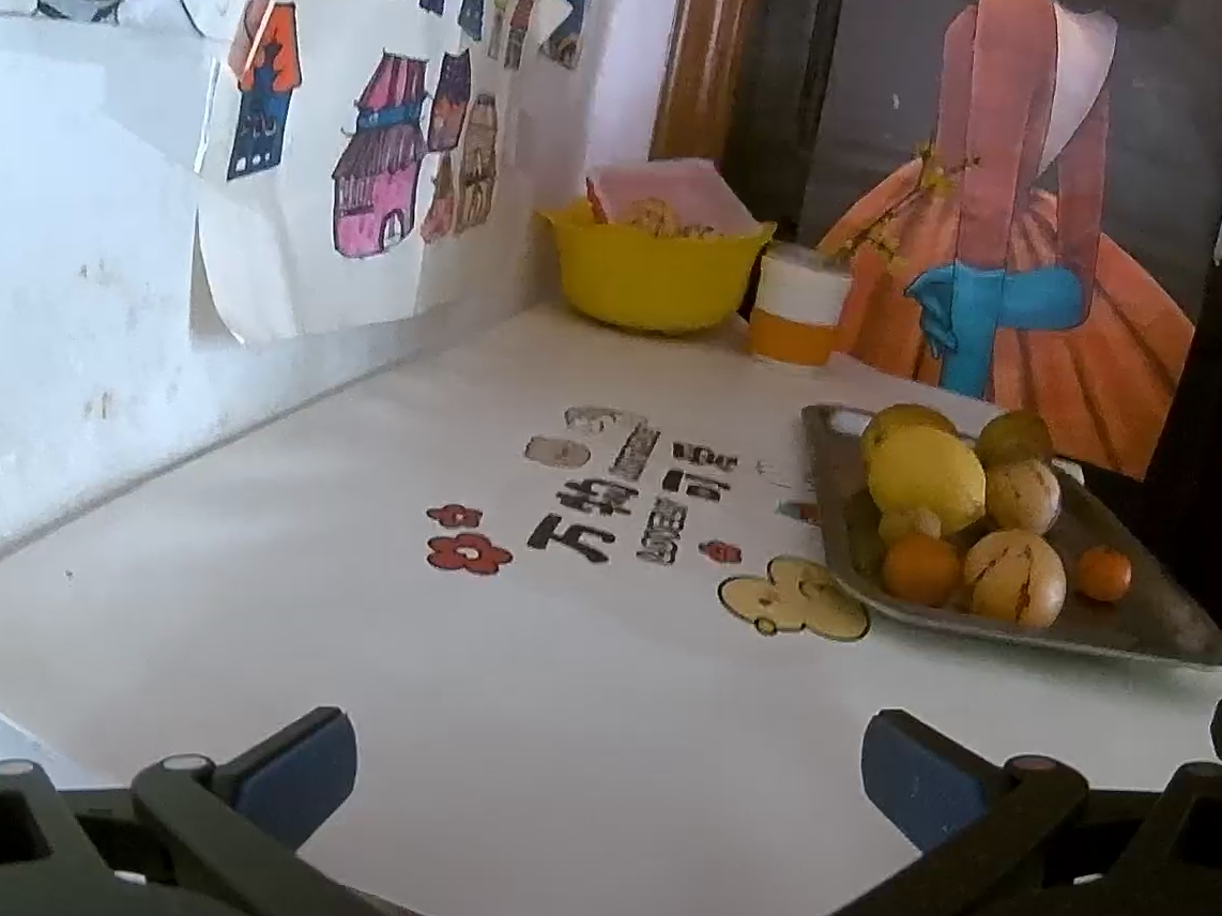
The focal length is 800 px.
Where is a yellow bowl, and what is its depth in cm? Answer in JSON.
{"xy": [635, 280], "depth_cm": 63.8}
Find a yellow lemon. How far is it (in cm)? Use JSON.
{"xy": [920, 469], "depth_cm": 36.0}
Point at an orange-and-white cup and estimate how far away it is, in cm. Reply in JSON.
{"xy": [802, 294], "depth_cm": 64.7}
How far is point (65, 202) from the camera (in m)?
0.20
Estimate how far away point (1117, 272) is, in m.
0.87
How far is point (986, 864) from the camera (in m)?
0.07
